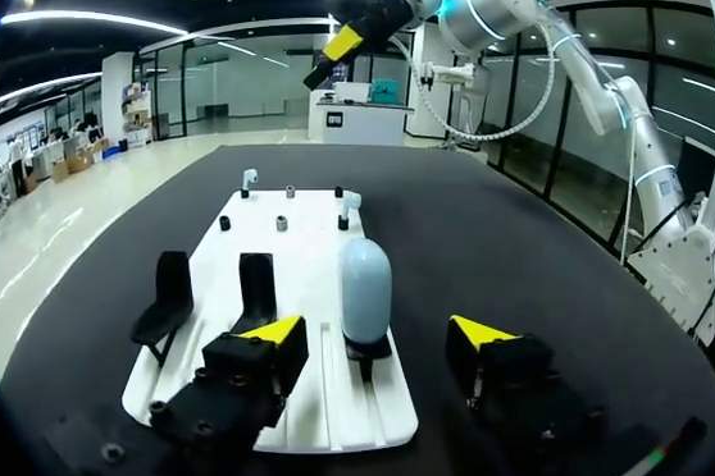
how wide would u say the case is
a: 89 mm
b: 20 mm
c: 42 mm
b
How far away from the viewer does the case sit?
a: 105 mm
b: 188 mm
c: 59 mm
a
